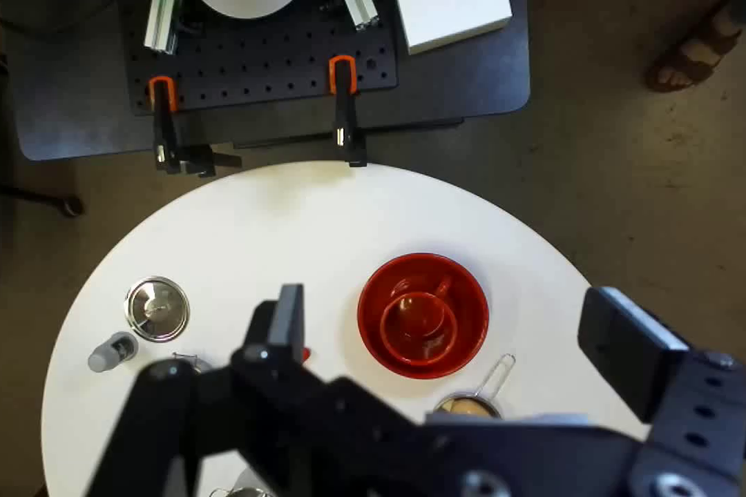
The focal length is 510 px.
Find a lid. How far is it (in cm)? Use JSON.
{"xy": [157, 309], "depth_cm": 74.8}
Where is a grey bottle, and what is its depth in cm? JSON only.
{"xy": [113, 352], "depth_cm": 71.7}
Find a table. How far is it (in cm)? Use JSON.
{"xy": [233, 228], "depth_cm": 71.4}
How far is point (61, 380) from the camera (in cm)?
79.5
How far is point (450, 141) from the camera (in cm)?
138.9
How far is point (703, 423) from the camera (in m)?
0.088
